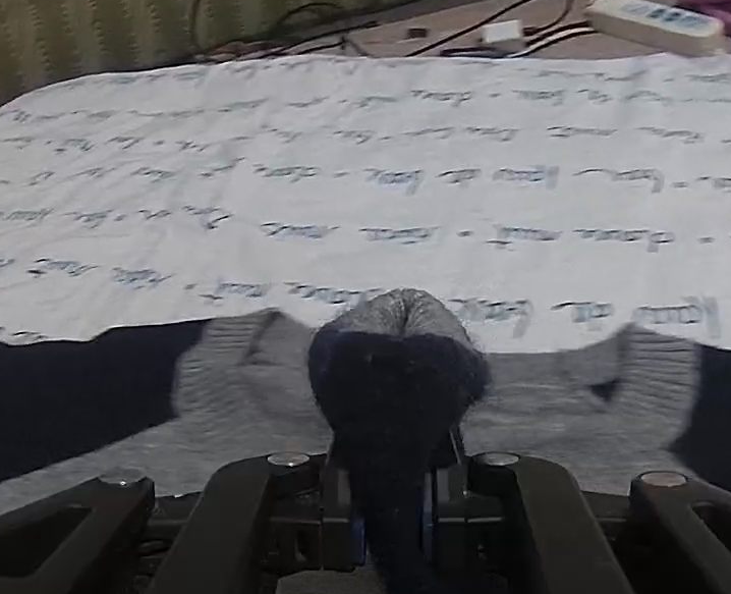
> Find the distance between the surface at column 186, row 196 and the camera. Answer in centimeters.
48.5
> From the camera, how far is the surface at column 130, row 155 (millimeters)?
579
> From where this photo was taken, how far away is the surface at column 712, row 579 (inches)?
2.5
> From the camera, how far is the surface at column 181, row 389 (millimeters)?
310
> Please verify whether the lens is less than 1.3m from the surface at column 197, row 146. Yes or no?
yes
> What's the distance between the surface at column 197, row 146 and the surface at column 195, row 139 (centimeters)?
1.6
